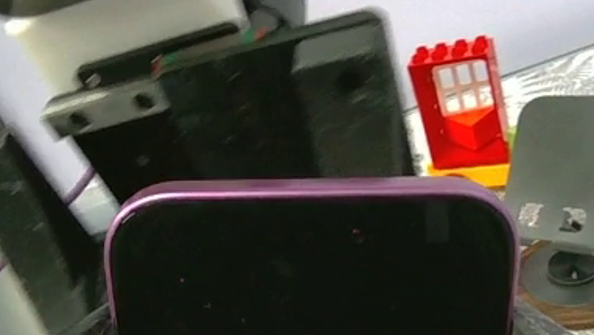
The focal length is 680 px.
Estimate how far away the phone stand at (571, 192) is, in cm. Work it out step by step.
True span: about 14.6 cm
Endpoints: (557, 98), (591, 327)
Span in pixels = sqrt((591 - 557)^2 + (327 - 98)^2) = 232 px
Depth = focal length * true span / span in pixels = 680 * 14.6 / 232 = 42.8 cm
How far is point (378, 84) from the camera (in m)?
0.158
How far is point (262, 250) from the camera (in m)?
0.115
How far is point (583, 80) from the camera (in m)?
0.684
